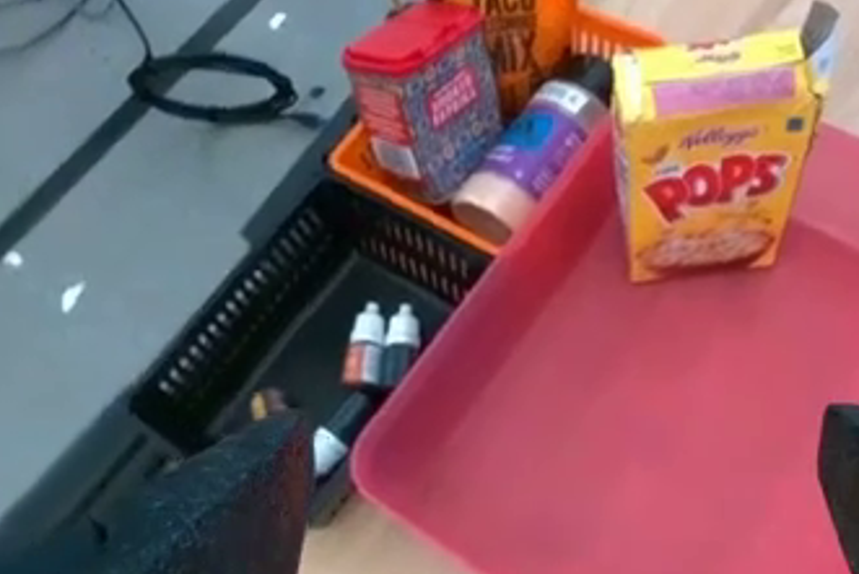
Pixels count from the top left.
The small red container at (419, 63) is approximately 7.0 cm in width.
